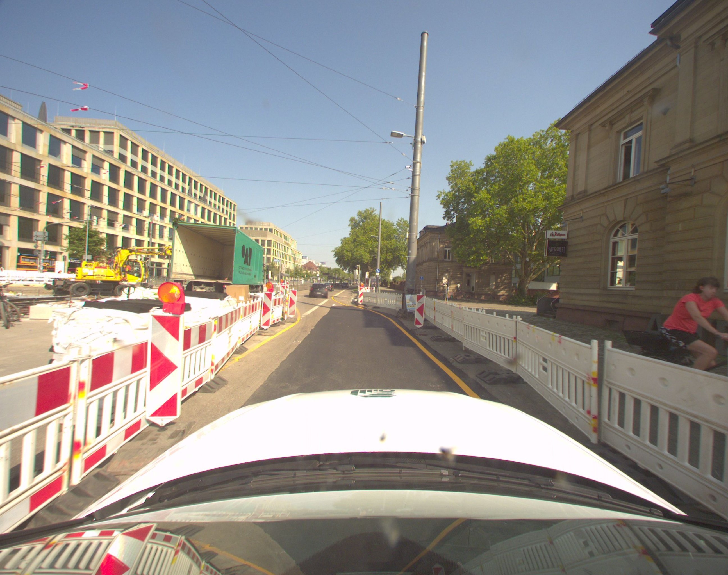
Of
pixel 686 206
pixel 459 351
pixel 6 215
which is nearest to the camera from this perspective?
pixel 459 351

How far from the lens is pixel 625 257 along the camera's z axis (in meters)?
11.0

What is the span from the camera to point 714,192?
7645mm

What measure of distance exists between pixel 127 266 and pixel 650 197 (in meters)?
33.2

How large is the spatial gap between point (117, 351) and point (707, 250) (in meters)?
15.1

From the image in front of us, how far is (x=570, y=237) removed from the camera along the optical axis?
13603mm

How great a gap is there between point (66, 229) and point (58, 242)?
6.88 feet

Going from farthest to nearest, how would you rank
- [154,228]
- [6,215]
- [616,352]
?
[154,228] > [6,215] > [616,352]

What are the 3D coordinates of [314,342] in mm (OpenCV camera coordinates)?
(-1485, 1510, 7360)

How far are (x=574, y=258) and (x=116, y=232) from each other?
6124 centimetres

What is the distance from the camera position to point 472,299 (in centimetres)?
3732

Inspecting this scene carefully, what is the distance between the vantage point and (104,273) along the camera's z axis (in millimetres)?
20979

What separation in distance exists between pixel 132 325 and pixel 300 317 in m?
5.79

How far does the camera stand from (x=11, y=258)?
1257 inches

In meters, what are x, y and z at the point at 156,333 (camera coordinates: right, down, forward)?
(-2.11, 0.46, 2.69)

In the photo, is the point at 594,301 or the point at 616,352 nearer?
the point at 616,352

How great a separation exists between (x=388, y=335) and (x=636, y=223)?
10.5 m

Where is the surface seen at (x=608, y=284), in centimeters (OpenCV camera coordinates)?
(1023, -6, 1163)

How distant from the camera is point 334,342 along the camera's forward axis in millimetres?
7248

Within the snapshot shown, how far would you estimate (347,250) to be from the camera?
5609cm

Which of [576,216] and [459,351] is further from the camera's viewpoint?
[576,216]

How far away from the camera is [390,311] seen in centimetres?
1588

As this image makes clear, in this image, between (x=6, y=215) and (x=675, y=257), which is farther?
(x=6, y=215)
